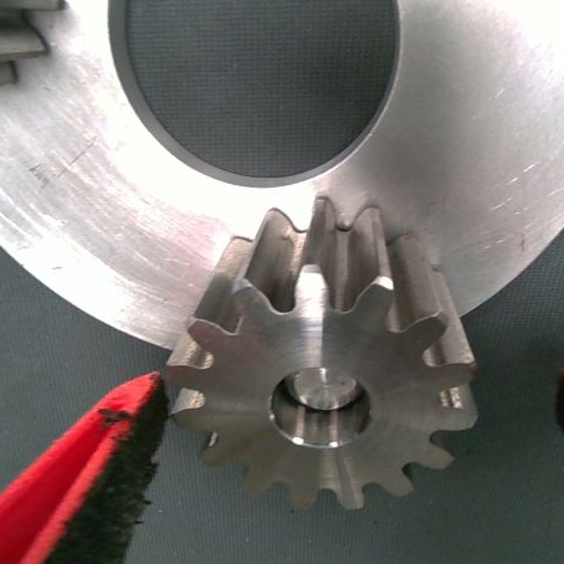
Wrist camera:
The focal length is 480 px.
> the larger gear, width
A) 5 cm
B) 3 cm
C) 1 cm
D) 2 cm
A
> Work out how far the larger gear is from the camera's viewpoint.
A) 8 cm
B) 17 cm
C) 11 cm
D) 25 cm
A
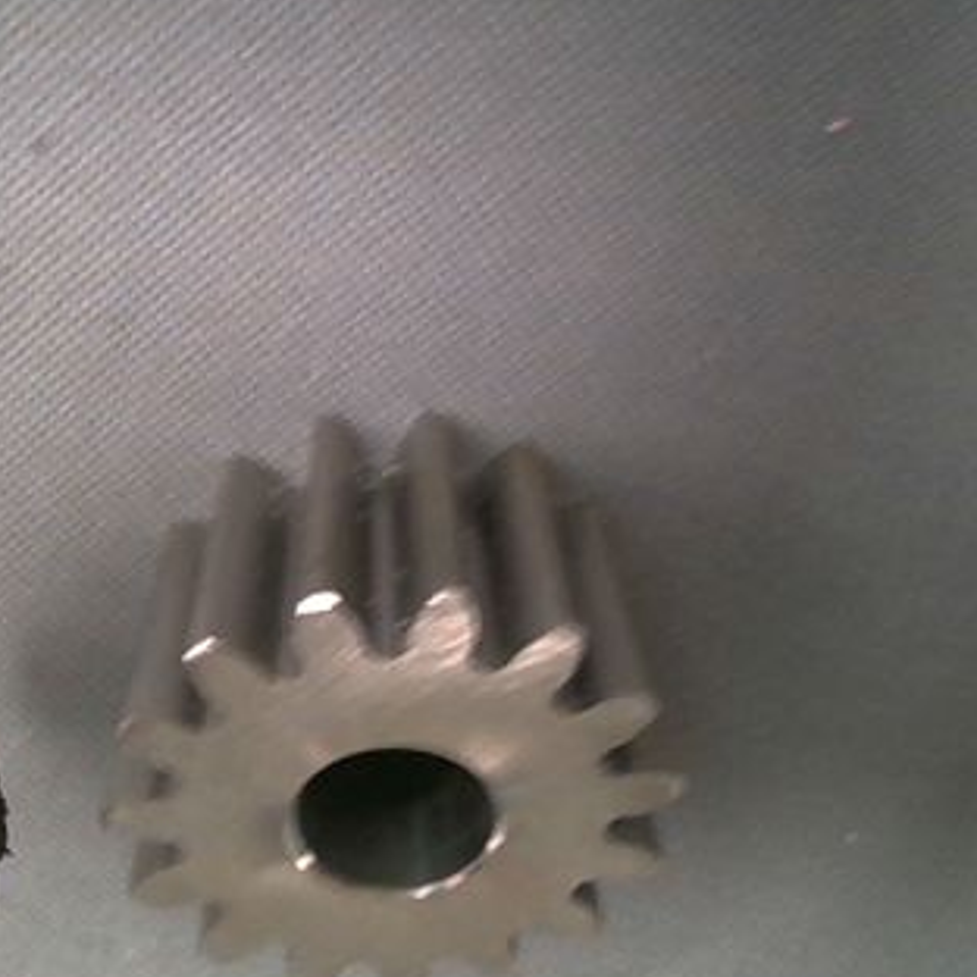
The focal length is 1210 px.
> the smaller gear, width
A) 18 cm
B) 4 cm
C) 11 cm
D) 7 cm
B
> Work out how far the smaller gear is from the camera's viewpoint.
A) 13 cm
B) 8 cm
B
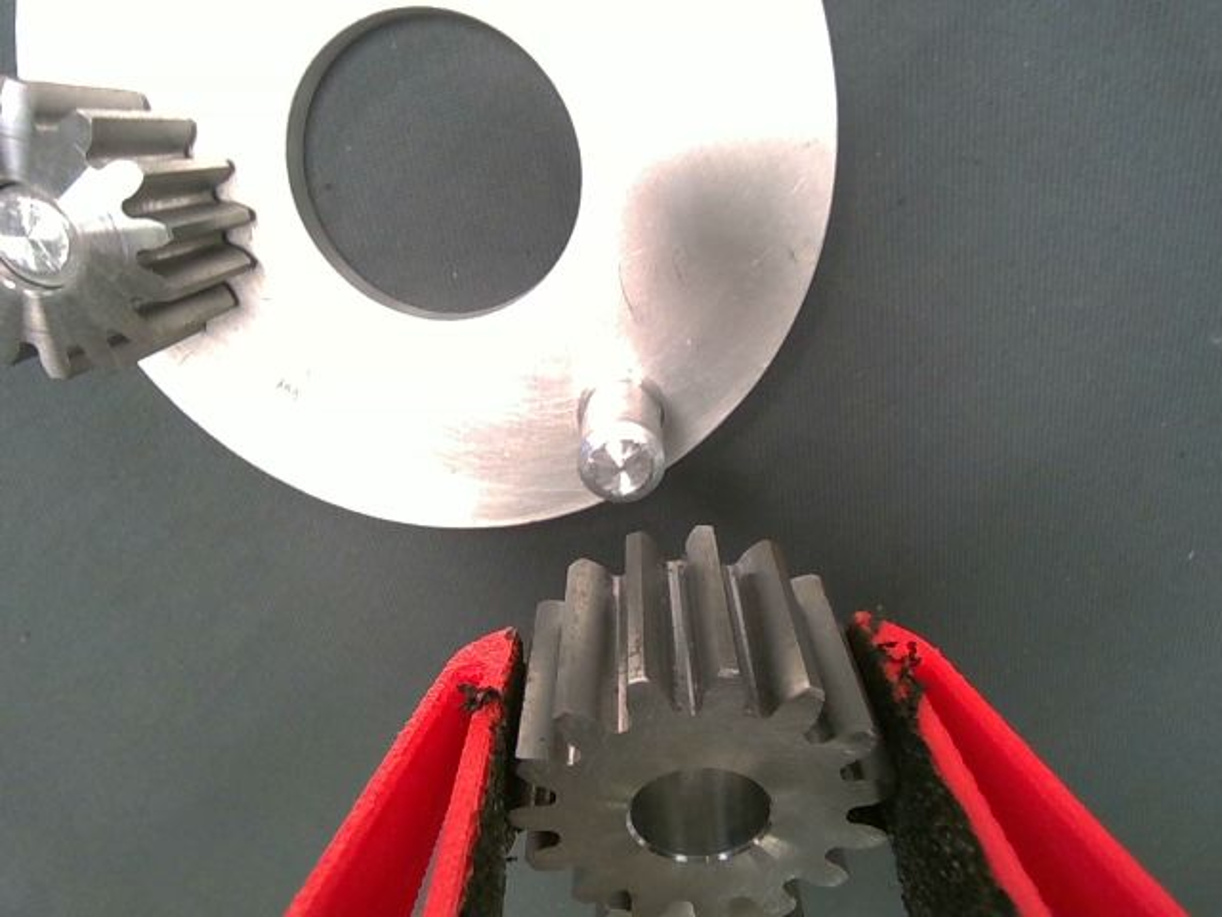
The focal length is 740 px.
> Work out how far the bare short peg is from the camera's viewpoint.
A) 47 cm
B) 12 cm
C) 24 cm
B
